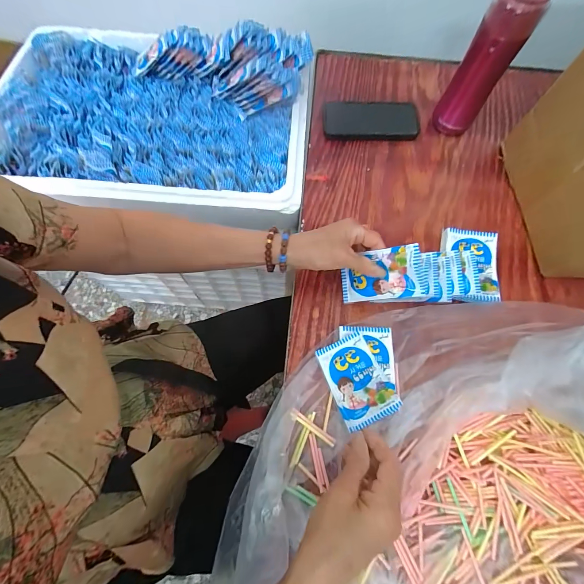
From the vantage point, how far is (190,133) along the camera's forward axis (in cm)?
53.8

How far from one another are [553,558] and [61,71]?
1.07m

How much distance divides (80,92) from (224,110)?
28.3 centimetres

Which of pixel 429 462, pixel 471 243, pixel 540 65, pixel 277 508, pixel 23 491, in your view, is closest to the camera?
pixel 23 491

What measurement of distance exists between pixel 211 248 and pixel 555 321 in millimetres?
412

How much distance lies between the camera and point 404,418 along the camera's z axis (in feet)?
1.15

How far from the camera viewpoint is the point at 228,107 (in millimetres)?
555

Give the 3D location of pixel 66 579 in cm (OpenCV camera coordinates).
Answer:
(-22.3, 28.4, 28.6)

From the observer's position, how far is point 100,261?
334mm

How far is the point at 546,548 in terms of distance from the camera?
30.4 centimetres

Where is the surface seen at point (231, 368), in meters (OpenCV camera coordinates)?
(-0.118, 0.149, 0.560)

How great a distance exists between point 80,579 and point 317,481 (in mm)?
262

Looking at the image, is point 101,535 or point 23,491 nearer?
point 23,491

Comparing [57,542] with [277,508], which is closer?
[57,542]

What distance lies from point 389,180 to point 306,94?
238 millimetres

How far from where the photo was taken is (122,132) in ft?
1.74

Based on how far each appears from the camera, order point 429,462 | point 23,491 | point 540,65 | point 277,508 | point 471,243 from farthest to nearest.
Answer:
1. point 540,65
2. point 471,243
3. point 429,462
4. point 277,508
5. point 23,491

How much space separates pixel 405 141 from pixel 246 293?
1.889 ft

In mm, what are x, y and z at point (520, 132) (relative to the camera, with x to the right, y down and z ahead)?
(364, -254, 459)

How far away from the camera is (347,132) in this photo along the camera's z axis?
0.51 metres

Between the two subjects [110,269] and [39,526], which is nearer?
[39,526]

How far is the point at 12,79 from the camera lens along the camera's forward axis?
53.4 centimetres

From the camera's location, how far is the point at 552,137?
15.44 inches
